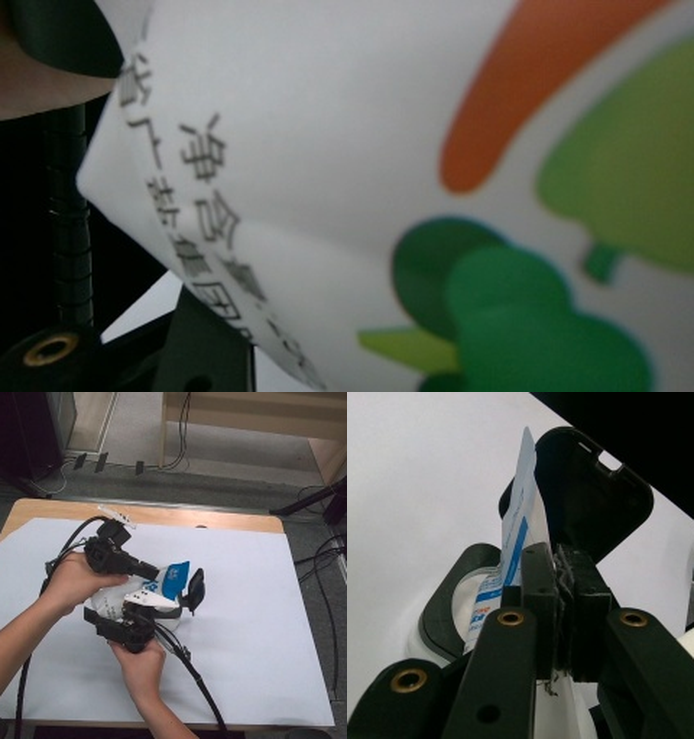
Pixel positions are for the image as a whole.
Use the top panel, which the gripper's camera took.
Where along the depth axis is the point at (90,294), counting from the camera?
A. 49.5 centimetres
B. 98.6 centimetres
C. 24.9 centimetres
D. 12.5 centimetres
D
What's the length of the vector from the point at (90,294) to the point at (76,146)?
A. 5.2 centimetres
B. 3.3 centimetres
A
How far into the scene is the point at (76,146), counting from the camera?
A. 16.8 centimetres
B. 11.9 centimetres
B
